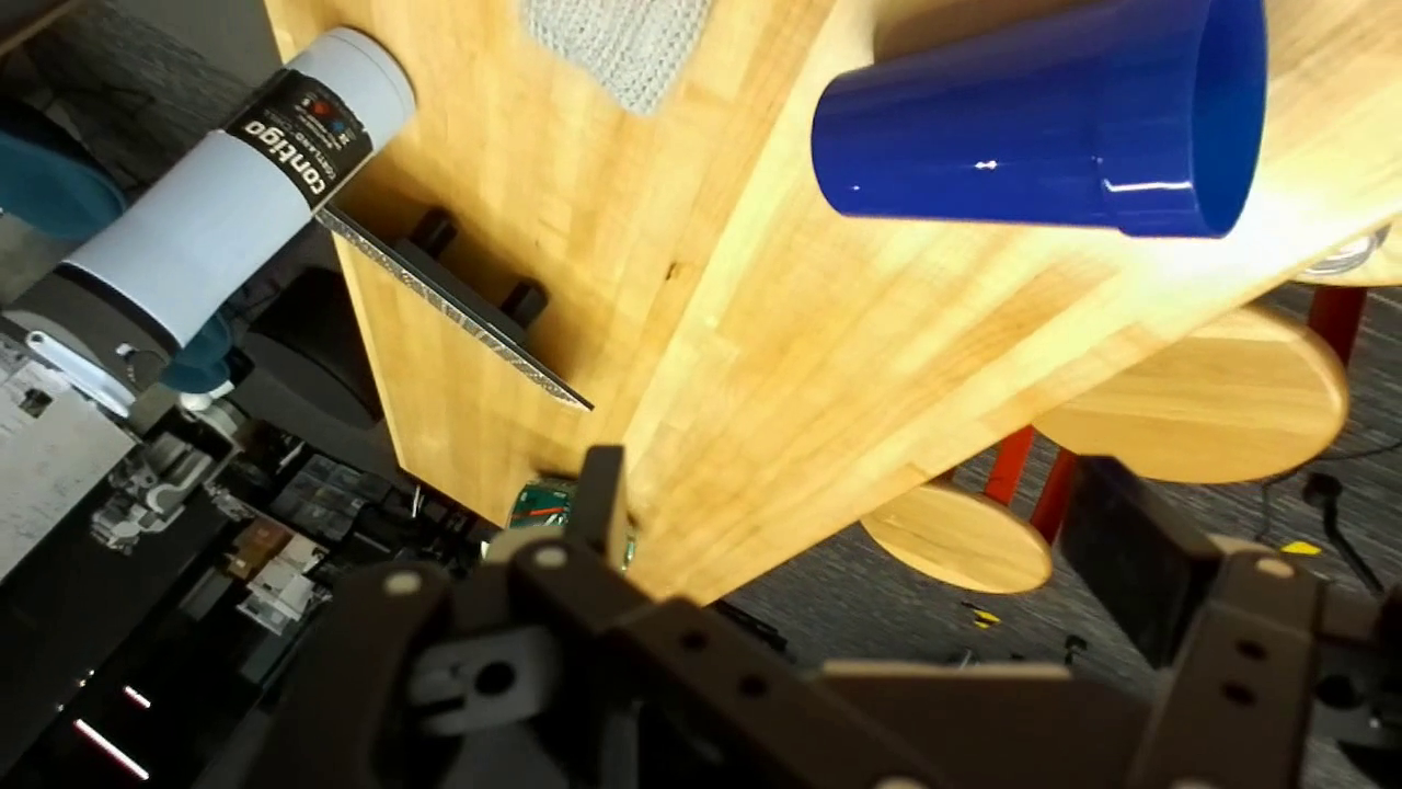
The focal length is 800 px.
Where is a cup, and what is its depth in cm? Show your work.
Position in the image: (1008, 132)
Edge pixels: (813, 119), (1263, 119)
Span in pixels = 1263 − 813 = 450 px
Physical span ≈ 16.1 cm
Distance = focal length × physical span / span in pixels = 800 × 16.1 / 450 = 28.6 cm
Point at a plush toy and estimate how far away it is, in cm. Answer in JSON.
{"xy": [629, 44], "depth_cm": 39.5}
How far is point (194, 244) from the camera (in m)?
0.463
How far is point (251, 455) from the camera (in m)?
7.038
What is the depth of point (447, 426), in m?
1.214
